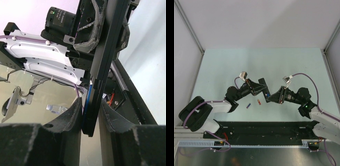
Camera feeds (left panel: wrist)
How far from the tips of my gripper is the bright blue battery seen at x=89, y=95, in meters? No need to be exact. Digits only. 0.03
